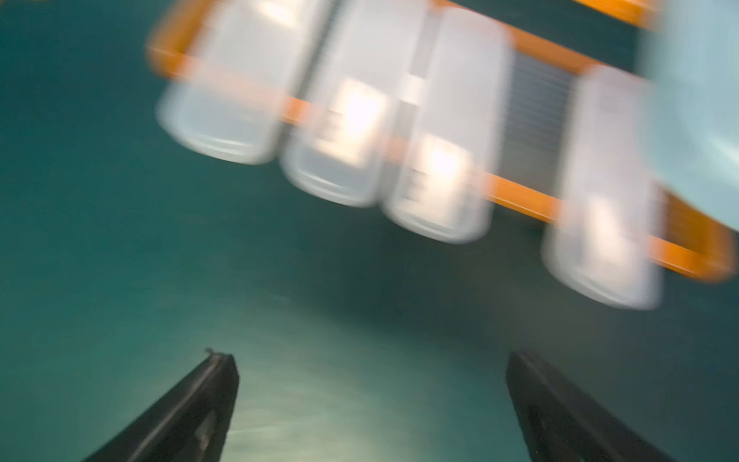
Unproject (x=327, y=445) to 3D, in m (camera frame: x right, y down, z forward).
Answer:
(-0.028, 0.135, 0.208)

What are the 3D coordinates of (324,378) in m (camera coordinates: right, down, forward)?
(-0.032, 0.098, 0.216)

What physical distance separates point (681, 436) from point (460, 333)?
0.209m

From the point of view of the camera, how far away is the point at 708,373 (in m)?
0.283

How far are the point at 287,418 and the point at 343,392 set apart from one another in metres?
0.040

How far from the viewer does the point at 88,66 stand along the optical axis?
240 millimetres

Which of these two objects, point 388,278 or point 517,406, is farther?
point 388,278

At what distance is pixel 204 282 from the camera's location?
21.5 centimetres

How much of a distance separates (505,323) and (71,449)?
12.10 inches

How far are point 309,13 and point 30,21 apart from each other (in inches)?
9.50

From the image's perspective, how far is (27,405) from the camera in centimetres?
18.1

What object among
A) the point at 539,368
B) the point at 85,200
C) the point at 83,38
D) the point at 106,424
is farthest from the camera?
the point at 83,38

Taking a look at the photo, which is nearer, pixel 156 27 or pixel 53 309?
pixel 53 309

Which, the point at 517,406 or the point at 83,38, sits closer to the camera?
the point at 517,406

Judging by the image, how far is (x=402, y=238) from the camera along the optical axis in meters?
0.254

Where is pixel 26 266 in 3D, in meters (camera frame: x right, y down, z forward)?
(-0.232, 0.022, 0.197)

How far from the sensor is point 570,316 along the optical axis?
0.271 m

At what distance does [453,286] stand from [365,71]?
7.39 inches

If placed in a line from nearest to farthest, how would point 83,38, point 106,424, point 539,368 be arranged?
point 539,368
point 106,424
point 83,38

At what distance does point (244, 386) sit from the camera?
0.673 ft

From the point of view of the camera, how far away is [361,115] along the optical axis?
0.767 feet

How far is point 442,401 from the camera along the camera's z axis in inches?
9.09

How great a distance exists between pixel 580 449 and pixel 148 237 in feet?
0.856
